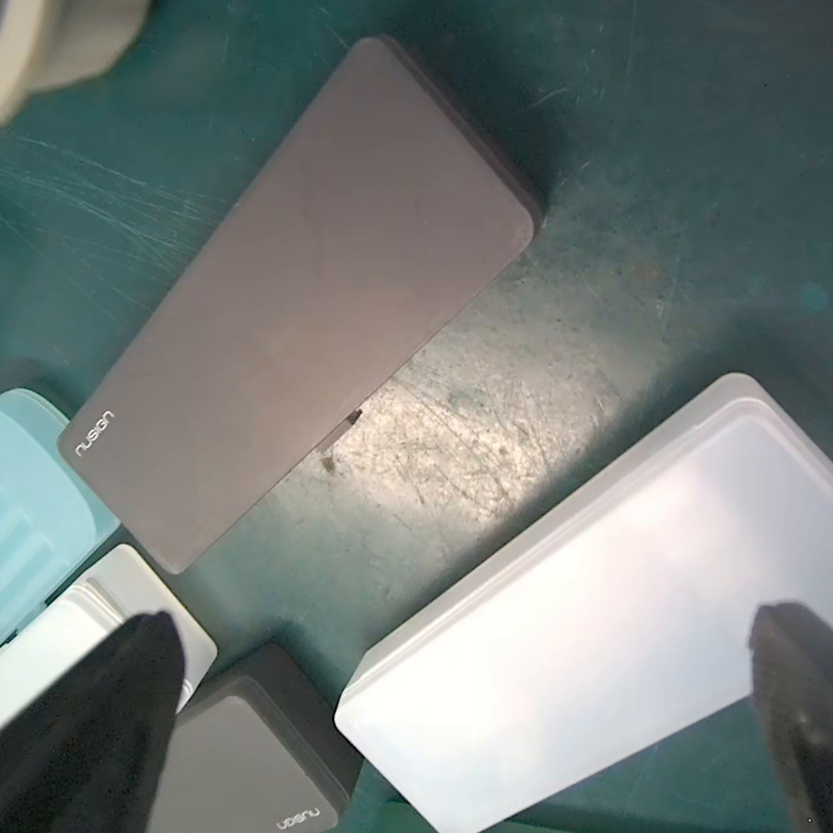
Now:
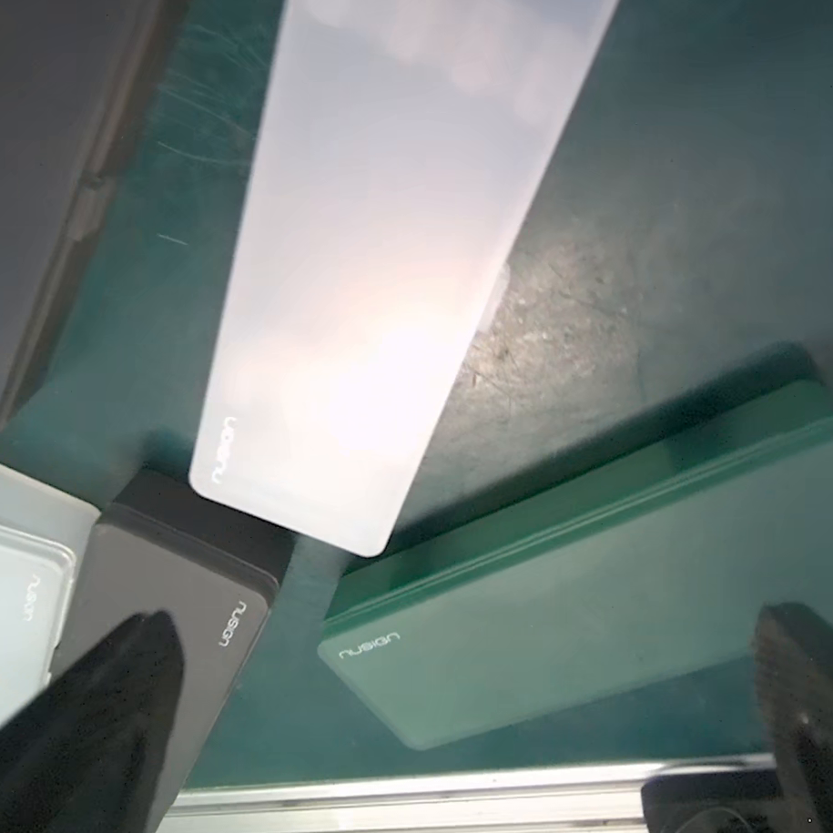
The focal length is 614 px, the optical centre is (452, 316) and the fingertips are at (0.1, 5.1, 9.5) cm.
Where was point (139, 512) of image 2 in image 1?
[262, 689]
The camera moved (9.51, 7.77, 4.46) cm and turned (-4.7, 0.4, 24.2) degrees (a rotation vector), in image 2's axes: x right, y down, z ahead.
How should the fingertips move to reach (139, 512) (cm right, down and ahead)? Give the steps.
In image 1: (262, 689)
Lens distortion: small
Corrected for the turn = (262, 689) rotated by (4.7, -0.4, -24.2) degrees = (418, 668)
Shift in x = 418 − 139 = 279 px
Pixels from centre = 418 − 452 = -34 px
Depth = (focal length × move right − pixels from centre × move ahead) / shift = (614 × 9.51 − (-34) × 4.46) / 279 = (5839.14 − (-151.64)) / 279 = 5990.78 / 279 = 21.5 cm
Right of the camera ≈ -11.0 cm
Down from the camera ≈ 6.4 cm
Offset = (right, down, depth) − fingertips = (-11.0, 6.4, 21.5) − (0.1, 5.1, 9.5) = (-11.1, 1.3, 12.0) cm
Between the fingers? no
